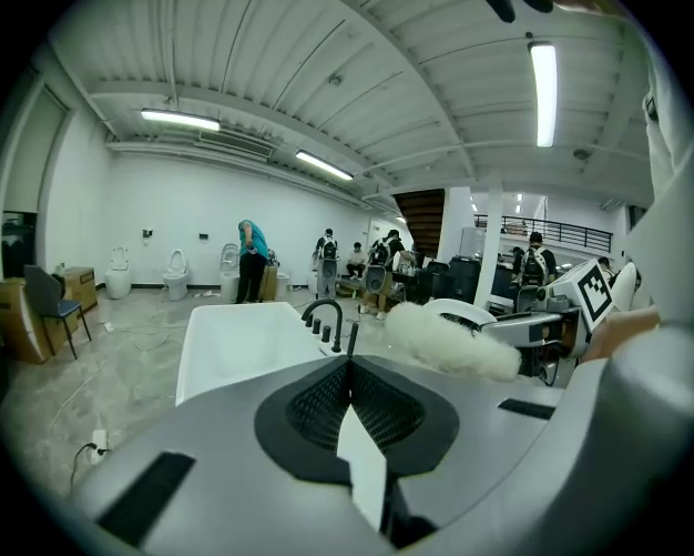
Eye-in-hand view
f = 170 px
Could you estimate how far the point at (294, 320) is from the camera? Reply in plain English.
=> The point at (294, 320) has a depth from the camera of 1.10 meters.
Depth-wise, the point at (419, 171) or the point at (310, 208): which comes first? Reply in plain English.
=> Of the point at (310, 208) and the point at (419, 171), the one nearer the lens is the point at (419, 171).
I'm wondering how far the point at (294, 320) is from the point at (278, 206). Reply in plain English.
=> The point at (294, 320) lies at a distance from the point at (278, 206) of about 3.02 meters.
